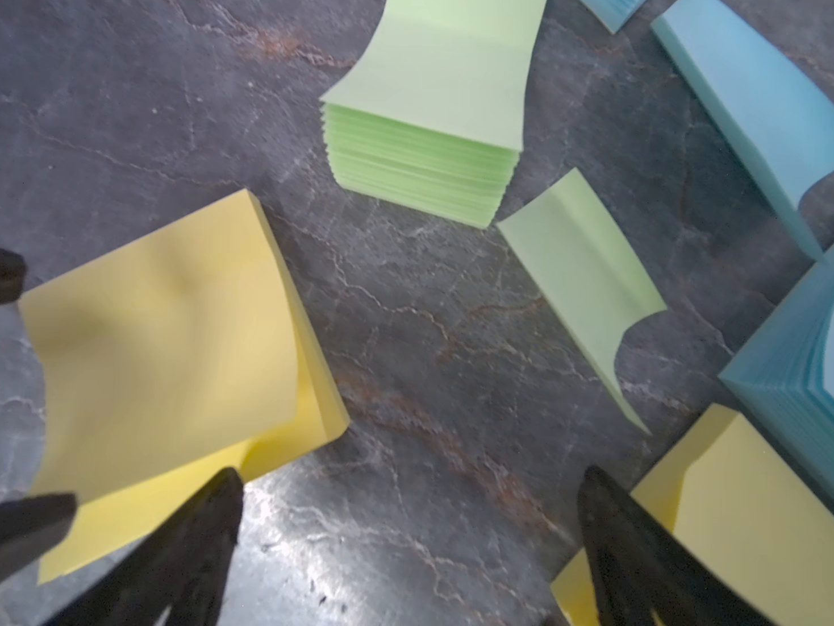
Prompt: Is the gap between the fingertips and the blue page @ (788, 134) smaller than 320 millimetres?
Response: yes

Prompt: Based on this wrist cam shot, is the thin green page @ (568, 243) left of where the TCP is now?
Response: no

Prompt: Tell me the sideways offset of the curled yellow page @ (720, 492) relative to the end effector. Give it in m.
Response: right 0.09 metres

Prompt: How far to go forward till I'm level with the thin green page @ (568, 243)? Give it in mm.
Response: 57 millimetres

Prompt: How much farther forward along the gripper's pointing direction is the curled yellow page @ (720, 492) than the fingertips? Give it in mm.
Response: 11 millimetres

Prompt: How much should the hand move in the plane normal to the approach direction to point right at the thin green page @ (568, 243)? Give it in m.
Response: right 0.05 metres and up 0.04 metres

